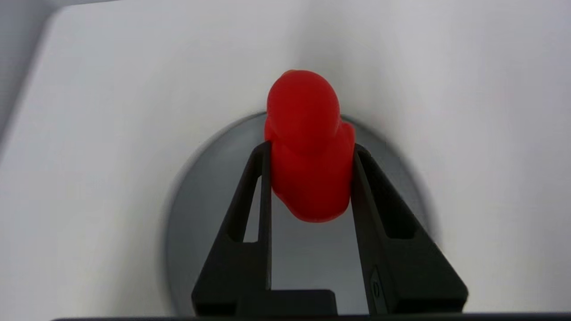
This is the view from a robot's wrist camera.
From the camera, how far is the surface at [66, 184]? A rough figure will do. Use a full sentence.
The depth of the surface at [66, 184] is 32 centimetres.

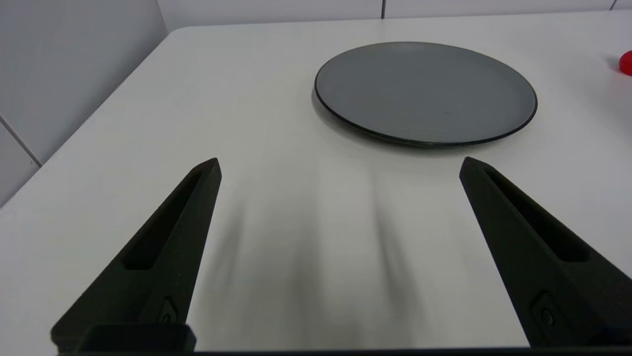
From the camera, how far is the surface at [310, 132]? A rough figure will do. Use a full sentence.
The depth of the surface at [310, 132] is 32 centimetres.

